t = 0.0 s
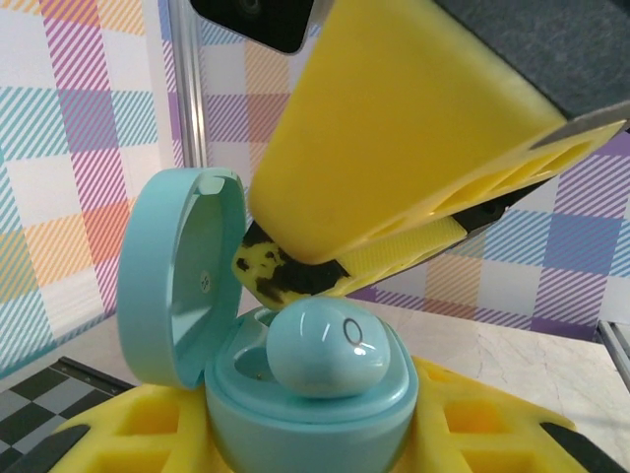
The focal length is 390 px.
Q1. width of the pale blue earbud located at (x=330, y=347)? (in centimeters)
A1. 1.9 cm

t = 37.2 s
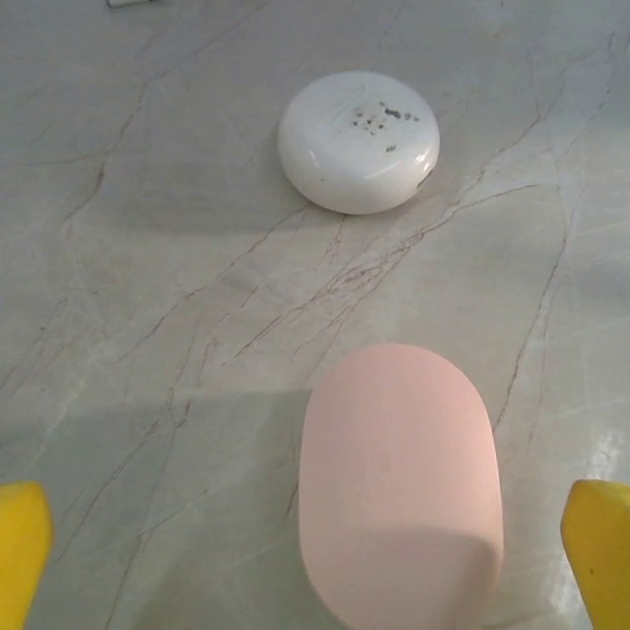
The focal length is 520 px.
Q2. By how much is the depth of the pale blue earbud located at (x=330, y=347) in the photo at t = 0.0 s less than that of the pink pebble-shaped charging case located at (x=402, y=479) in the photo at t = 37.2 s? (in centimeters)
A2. 4.7 cm

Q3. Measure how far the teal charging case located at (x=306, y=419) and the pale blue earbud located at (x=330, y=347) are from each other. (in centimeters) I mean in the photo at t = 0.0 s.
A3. 1.1 cm

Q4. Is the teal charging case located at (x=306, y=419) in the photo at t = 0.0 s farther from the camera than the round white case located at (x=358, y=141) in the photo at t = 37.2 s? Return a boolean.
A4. False

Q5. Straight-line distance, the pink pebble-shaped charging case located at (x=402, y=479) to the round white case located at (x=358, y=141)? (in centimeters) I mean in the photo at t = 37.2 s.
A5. 9.5 cm

